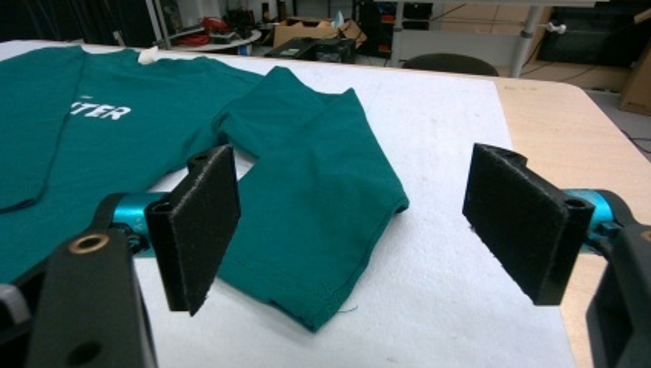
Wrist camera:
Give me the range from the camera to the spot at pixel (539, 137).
31.6 cm.
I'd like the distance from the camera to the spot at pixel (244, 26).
241.1 cm.
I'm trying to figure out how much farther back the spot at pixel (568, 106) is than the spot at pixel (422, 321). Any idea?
23.3 cm.
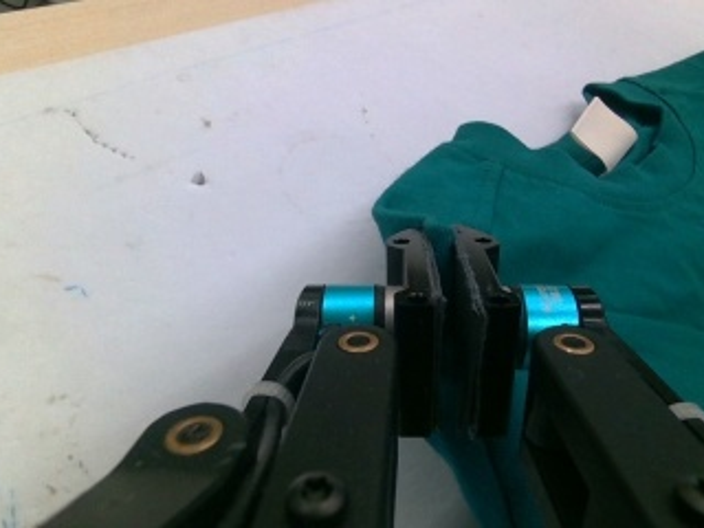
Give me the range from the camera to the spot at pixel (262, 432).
6.4 cm.
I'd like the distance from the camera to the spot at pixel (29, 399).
13.5 cm.
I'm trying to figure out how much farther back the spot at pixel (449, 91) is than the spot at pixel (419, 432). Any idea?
15.7 cm.
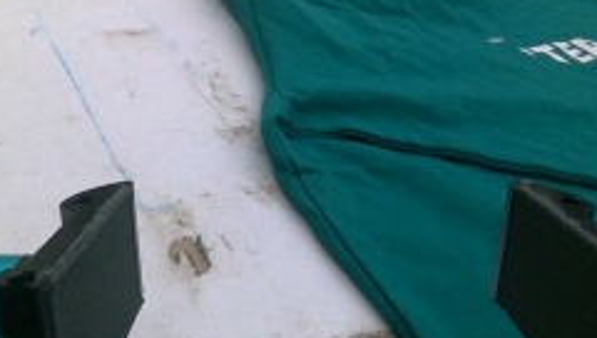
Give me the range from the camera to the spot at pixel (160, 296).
14.8 cm.
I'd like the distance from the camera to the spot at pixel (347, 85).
24.1 cm.
